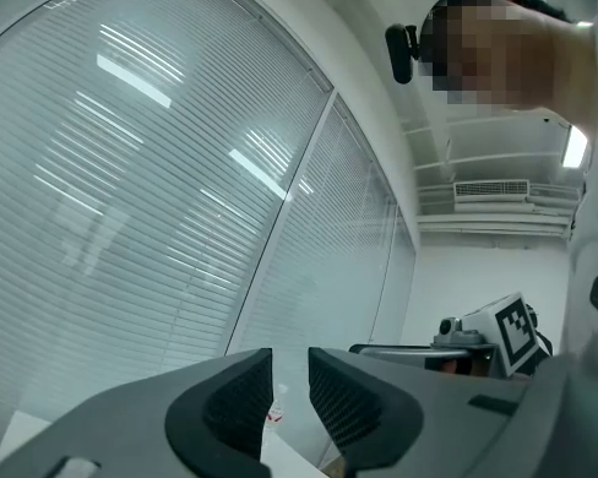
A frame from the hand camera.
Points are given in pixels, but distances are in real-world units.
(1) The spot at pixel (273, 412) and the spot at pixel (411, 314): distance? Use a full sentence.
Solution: Taking depth into account, the spot at pixel (273, 412) and the spot at pixel (411, 314) are 217.2 centimeters apart.
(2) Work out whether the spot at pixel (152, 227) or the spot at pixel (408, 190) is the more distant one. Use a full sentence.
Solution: Of the two, the spot at pixel (152, 227) and the spot at pixel (408, 190), the farther is the spot at pixel (408, 190).
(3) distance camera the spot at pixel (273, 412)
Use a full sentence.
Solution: The camera is separated from the spot at pixel (273, 412) by 43.5 centimeters.
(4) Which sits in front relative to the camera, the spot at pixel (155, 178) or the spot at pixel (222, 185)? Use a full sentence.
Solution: Between the spot at pixel (222, 185) and the spot at pixel (155, 178), the nearer to the camera turns out to be the spot at pixel (155, 178).
